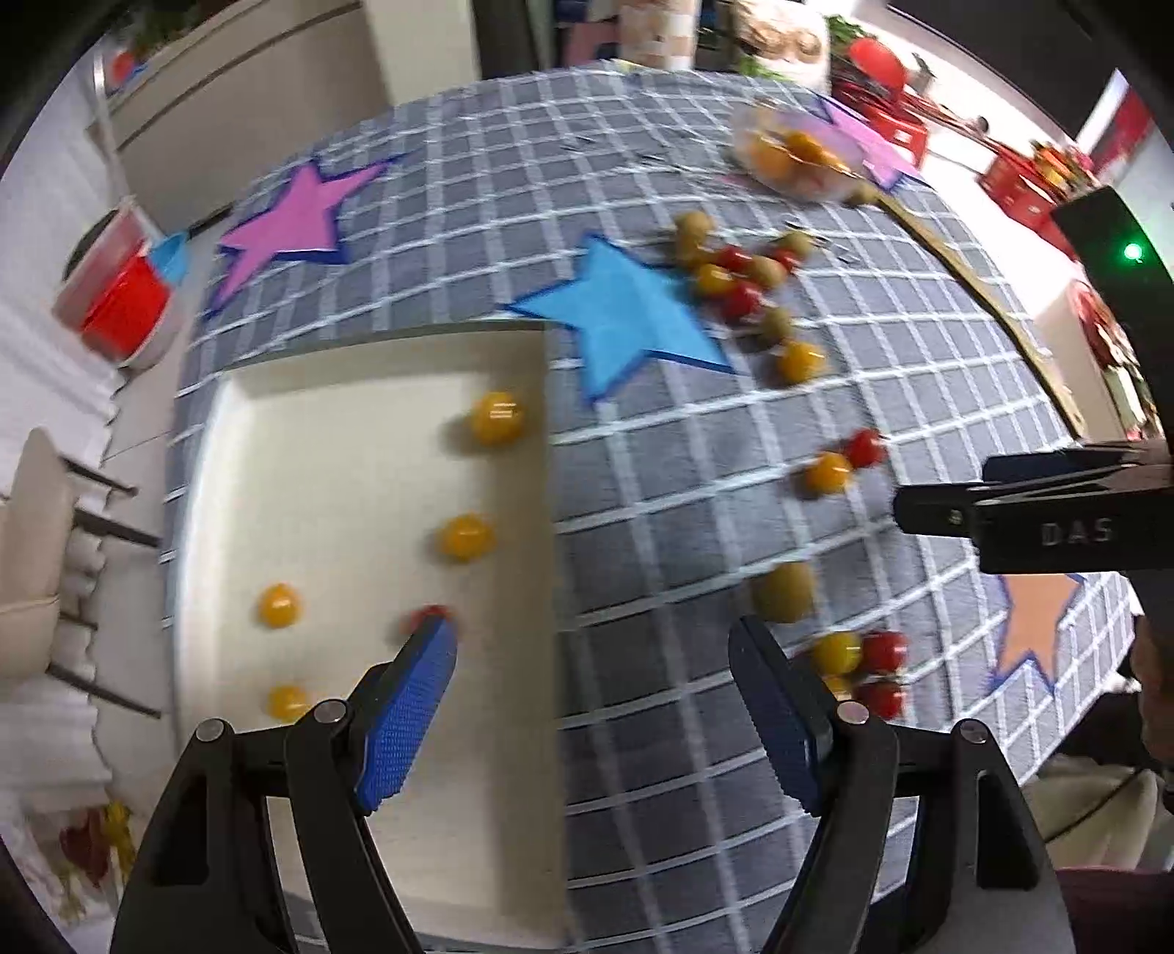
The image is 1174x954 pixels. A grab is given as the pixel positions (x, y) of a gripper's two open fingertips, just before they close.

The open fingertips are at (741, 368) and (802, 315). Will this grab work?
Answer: Yes

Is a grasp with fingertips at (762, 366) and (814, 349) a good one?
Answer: Yes

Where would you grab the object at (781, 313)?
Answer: [[756, 365], [804, 338]]

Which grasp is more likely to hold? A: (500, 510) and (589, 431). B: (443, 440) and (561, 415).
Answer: B

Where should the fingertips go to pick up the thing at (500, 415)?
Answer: [[458, 445], [544, 409]]

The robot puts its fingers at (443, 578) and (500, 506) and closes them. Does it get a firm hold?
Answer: Yes

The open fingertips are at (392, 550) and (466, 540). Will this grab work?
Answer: No

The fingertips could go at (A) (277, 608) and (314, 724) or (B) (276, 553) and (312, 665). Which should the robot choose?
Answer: B

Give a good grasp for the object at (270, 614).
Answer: [[290, 649], [295, 567]]

